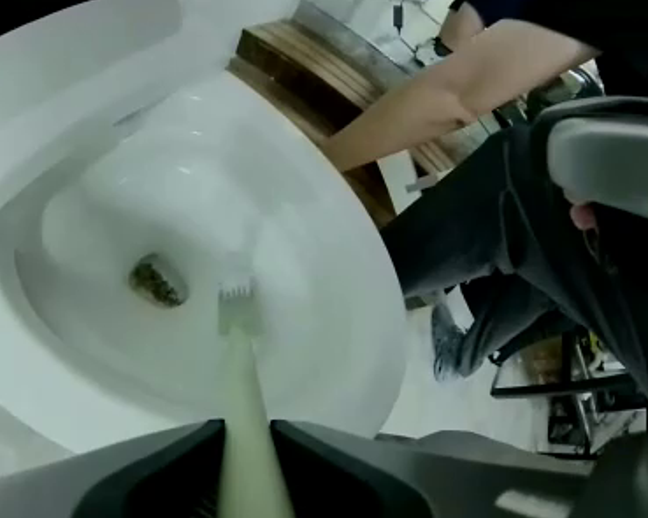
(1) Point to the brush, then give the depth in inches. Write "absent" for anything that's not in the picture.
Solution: column 248, row 436, 3.3 in
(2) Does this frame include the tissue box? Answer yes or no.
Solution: No.
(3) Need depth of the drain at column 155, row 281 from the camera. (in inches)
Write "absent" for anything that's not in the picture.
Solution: Roughly 14.5 in.
